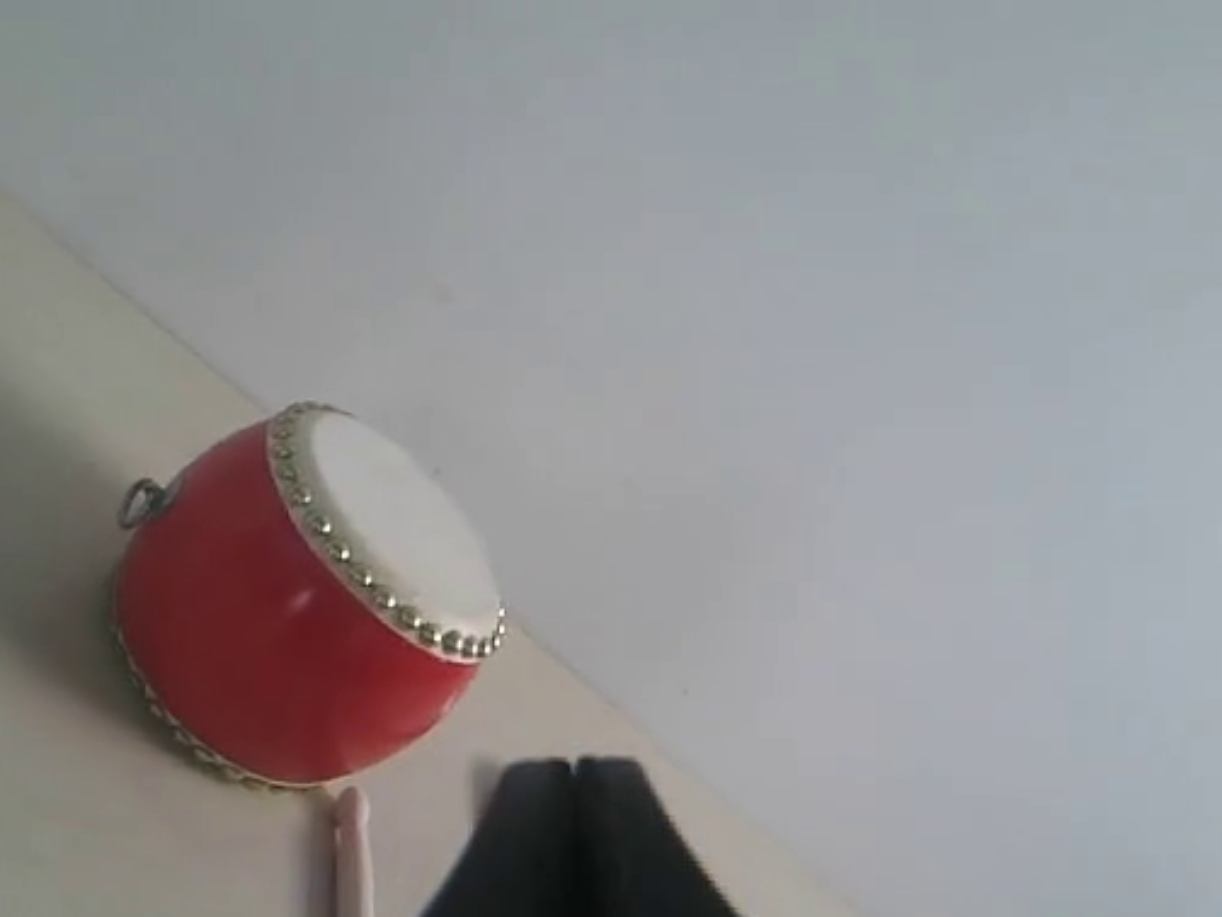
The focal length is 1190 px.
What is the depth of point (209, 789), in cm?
43.4
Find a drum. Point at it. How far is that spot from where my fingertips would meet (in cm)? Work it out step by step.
Where the fingertips would meet: at (576, 846), depth ≈ 12.0 cm
Drum: at (287, 610), depth ≈ 40.3 cm
Ahead = object depth - fingertip depth = 40.3 - 12.0 = 28.3 cm
Right of the fingertips ≈ -9.4 cm
Down from the fingertips ≈ -0.4 cm
Distance = sqrt(ahead^2 + right^2 + down^2) = sqrt(28.3^2 + (-9.4)^2 + (-0.4)^2) = 29.8 cm
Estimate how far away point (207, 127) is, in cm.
60.1
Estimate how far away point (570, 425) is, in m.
0.712
